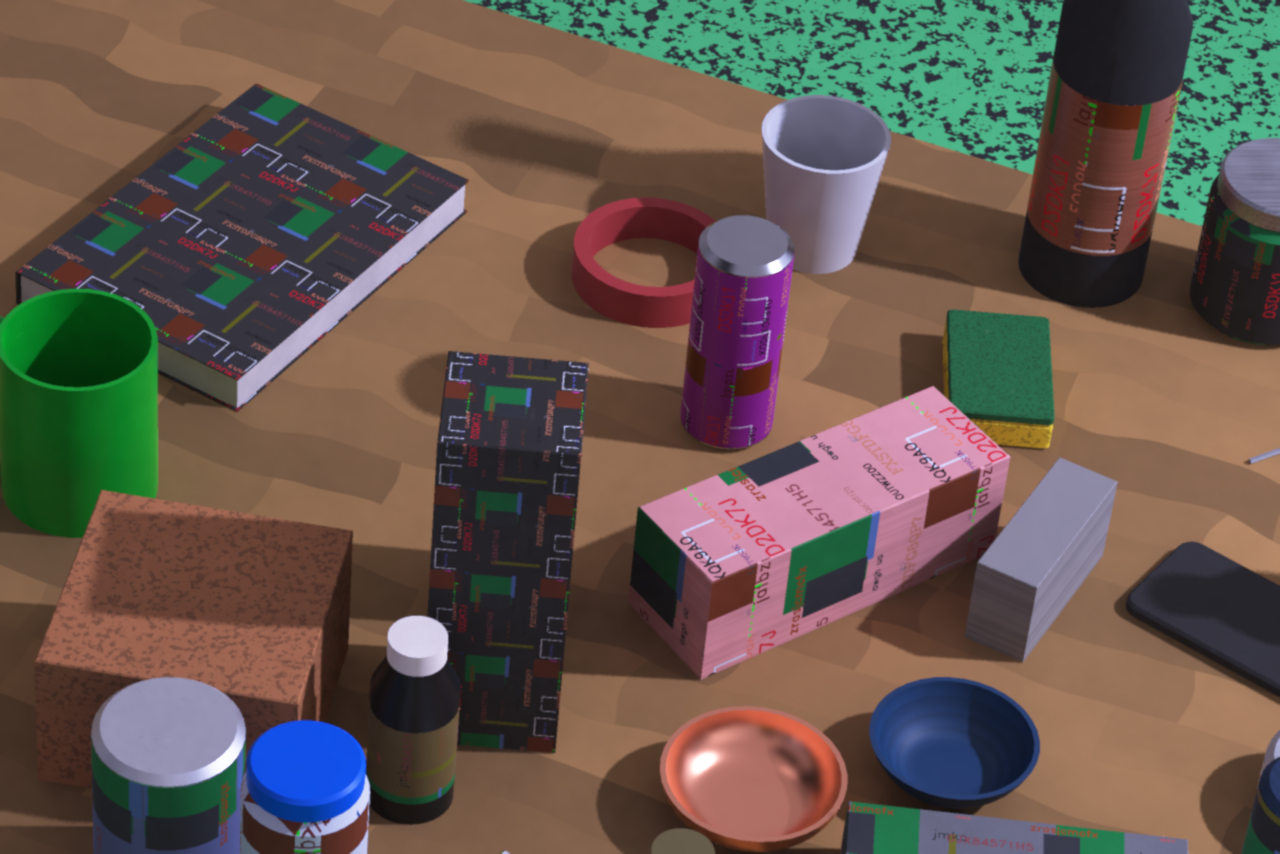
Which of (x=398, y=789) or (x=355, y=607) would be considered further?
(x=355, y=607)

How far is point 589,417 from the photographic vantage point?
234.0cm

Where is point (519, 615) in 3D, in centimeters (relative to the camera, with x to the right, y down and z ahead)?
(-6.1, 9.5, 207.2)

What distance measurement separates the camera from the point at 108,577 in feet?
6.846

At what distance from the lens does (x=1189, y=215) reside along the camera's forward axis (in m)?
3.671

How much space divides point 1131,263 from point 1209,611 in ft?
0.914

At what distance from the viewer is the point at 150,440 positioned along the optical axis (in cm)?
222.4

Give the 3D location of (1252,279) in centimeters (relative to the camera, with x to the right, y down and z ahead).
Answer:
(35.8, -8.6, 239.9)

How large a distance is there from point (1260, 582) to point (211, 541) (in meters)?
0.584

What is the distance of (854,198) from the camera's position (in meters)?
2.413

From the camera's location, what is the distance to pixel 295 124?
2487 mm

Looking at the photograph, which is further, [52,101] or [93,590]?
[52,101]

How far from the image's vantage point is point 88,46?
257.3 cm

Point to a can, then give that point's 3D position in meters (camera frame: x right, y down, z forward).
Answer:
[736, 332], at (0.053, -0.052, 2.266)

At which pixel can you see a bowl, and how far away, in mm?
[753, 778], 2127 mm

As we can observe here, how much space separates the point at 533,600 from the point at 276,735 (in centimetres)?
19.7

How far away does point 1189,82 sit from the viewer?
3826 millimetres

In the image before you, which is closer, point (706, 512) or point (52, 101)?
point (706, 512)

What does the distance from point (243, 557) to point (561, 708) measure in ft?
0.623
